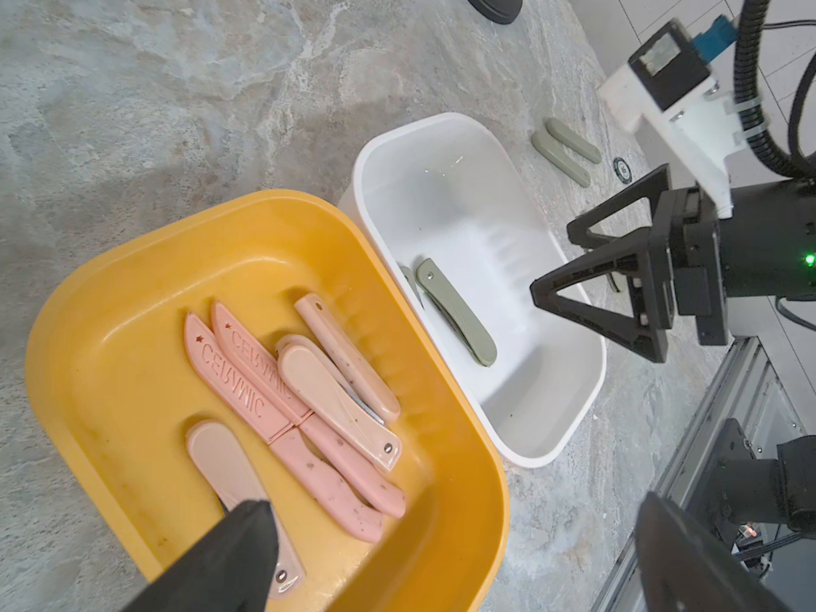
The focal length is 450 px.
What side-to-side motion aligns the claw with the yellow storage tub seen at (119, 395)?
About 0.172 m to the left, I think.
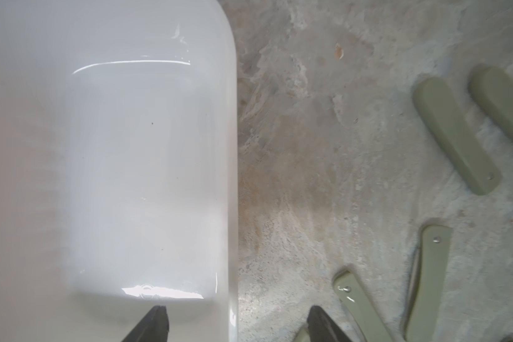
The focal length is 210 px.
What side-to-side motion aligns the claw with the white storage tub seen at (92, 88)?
About 0.125 m to the left, I think.
